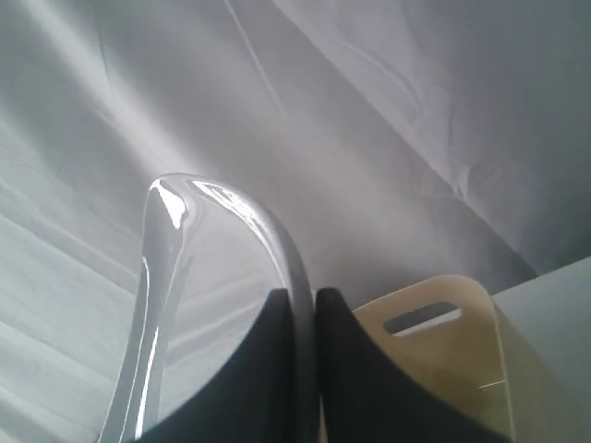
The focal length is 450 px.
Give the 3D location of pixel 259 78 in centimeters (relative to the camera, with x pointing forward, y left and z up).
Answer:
(49.7, 3.9, 13.6)

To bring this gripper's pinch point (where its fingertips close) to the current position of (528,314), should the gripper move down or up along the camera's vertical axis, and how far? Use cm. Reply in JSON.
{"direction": "down", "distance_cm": 8.9}

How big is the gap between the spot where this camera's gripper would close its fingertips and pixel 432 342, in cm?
37.1

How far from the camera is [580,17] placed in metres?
0.407

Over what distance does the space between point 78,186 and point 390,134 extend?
0.419 m

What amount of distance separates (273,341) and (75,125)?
563 millimetres

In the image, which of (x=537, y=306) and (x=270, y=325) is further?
(x=537, y=306)

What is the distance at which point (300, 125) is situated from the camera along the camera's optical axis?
520 millimetres

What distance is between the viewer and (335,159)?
21.02 inches

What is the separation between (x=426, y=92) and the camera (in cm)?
47.1

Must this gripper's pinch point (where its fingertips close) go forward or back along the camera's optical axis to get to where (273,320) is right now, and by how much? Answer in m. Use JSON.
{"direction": "back", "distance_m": 0.023}

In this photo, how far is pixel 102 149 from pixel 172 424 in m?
0.574

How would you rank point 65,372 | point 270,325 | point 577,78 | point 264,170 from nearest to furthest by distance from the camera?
point 270,325
point 577,78
point 264,170
point 65,372

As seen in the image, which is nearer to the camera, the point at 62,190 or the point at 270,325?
the point at 270,325

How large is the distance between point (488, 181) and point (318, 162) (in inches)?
7.56

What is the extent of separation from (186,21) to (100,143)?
0.667 ft

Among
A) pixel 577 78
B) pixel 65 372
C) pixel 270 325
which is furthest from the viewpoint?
pixel 65 372

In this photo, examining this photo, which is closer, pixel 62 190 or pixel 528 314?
pixel 528 314

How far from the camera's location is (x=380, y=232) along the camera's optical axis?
22.82 inches

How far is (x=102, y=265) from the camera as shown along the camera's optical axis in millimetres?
697

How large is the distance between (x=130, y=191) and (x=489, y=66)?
456 mm

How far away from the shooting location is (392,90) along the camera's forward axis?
0.480 meters

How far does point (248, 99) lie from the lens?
0.512 metres

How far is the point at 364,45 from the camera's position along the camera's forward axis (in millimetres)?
459

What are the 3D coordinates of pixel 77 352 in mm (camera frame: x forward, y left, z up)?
(830, 393, -269)

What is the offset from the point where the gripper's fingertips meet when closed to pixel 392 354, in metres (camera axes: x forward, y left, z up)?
(0.345, -0.100, -0.122)

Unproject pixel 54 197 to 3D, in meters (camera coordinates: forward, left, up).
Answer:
(0.637, 0.333, 0.009)
